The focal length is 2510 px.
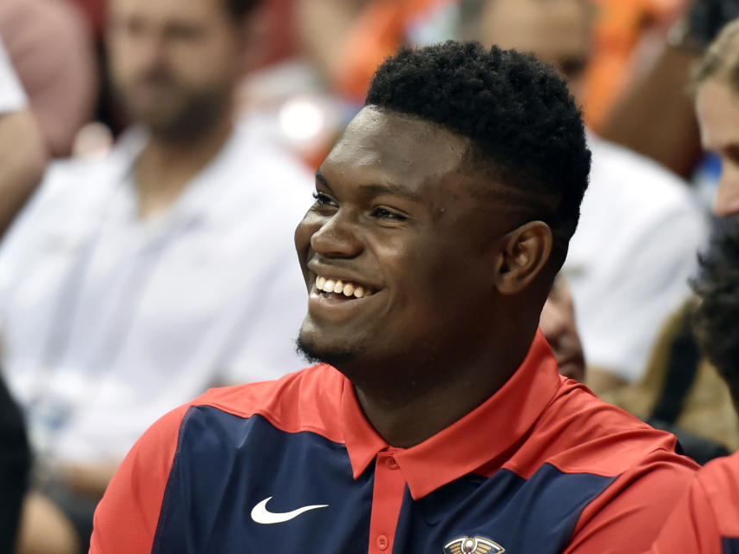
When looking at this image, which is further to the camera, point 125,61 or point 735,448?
point 125,61

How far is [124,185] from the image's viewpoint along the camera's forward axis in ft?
27.2

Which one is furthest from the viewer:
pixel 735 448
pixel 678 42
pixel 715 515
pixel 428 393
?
pixel 678 42

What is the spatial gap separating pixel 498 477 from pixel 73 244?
495 cm

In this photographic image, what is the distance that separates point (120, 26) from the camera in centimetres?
828

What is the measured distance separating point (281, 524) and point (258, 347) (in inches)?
150

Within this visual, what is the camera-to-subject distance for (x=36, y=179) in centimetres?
523

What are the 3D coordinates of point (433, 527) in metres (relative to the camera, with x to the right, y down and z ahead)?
(0.08, 0.33, 3.34)

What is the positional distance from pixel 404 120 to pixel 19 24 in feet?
18.0

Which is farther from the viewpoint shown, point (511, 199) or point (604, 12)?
point (604, 12)

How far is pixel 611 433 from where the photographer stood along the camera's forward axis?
340 centimetres

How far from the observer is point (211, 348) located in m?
7.30

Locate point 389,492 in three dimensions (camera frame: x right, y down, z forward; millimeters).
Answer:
(28, 293, 3410)

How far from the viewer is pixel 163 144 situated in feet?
27.0

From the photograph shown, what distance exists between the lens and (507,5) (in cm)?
782

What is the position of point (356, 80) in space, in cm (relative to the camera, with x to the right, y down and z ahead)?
(-5, -79, 1008)

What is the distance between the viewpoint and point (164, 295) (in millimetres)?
7508

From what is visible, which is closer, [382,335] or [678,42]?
[382,335]

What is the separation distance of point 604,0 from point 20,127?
14.3 ft

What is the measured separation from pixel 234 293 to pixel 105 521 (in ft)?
12.4

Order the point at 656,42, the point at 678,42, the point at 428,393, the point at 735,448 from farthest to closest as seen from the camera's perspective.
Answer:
the point at 656,42 > the point at 678,42 > the point at 735,448 > the point at 428,393

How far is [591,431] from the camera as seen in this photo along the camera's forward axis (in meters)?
3.42

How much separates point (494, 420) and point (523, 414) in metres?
0.04
